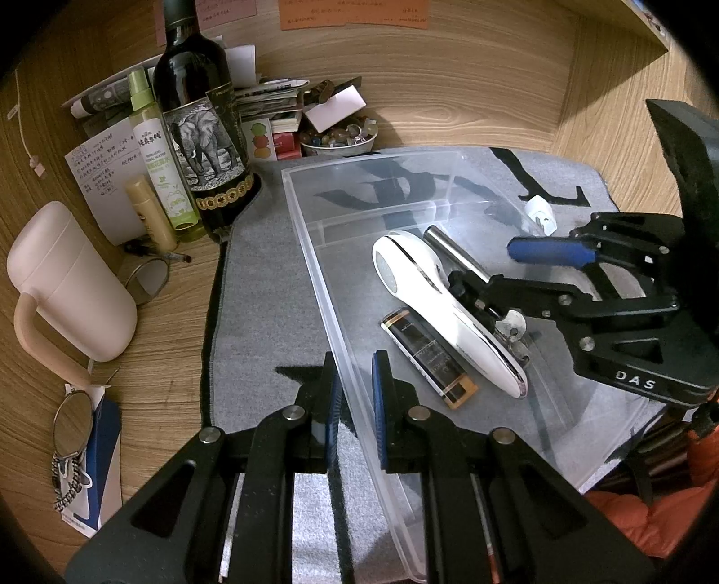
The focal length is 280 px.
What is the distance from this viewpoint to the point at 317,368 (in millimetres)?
181

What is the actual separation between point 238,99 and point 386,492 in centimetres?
33.6

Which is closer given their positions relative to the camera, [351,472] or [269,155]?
[351,472]

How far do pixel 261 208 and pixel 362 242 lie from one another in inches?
4.37

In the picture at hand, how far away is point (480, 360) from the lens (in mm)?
153

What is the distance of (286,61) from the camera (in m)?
0.272

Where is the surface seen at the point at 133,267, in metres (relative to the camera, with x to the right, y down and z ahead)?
(-0.286, -0.030, 0.261)

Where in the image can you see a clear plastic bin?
(314, 251)

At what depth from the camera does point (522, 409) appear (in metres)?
0.158

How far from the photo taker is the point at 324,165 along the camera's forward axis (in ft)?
0.646

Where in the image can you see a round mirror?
(72, 422)

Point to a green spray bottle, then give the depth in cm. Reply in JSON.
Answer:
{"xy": [157, 152], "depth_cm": 19.1}

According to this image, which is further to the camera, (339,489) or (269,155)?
(269,155)

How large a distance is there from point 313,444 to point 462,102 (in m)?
0.500

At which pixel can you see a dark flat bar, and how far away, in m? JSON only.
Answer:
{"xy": [427, 354], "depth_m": 0.173}

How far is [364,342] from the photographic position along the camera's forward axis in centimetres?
19.4

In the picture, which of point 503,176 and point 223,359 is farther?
point 503,176

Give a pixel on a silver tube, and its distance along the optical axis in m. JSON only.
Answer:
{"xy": [454, 251], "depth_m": 0.226}

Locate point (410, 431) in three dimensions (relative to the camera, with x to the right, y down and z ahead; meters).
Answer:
(0.015, 0.041, 0.073)

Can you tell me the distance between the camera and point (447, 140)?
16.52 inches

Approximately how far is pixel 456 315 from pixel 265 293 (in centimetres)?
15.0

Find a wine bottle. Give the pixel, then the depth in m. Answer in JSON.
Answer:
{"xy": [202, 134], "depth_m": 0.174}

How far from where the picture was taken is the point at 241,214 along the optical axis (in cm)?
25.1
